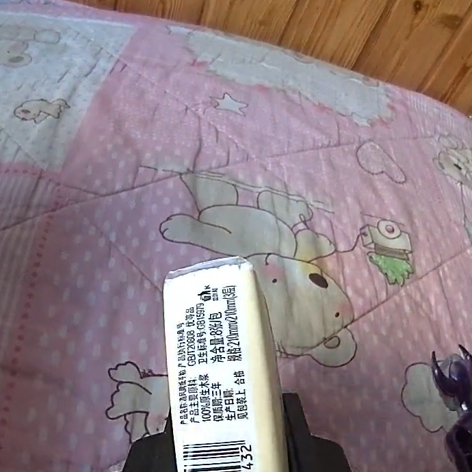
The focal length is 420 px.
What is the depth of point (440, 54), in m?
0.398
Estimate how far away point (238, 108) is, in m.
0.297
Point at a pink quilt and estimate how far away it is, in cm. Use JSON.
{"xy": [33, 266], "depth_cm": 17.9}
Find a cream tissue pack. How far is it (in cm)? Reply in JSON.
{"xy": [221, 389], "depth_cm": 8.7}
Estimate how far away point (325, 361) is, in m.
0.199
